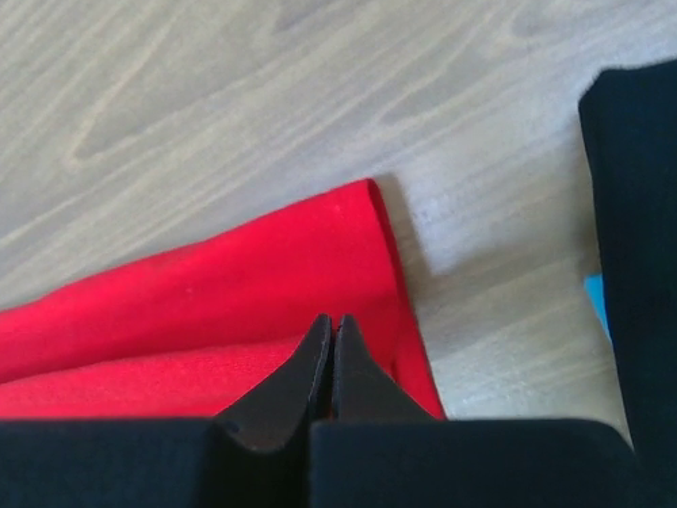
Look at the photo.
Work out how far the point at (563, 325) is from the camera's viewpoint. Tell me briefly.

196 mm.

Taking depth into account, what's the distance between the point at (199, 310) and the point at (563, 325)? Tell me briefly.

Close to 162 mm.

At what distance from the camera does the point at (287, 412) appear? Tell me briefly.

82 mm, roughly.

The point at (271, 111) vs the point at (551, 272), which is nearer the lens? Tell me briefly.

Looks like the point at (551, 272).

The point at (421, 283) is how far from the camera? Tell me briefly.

The camera is 217 mm from the point at (421, 283).

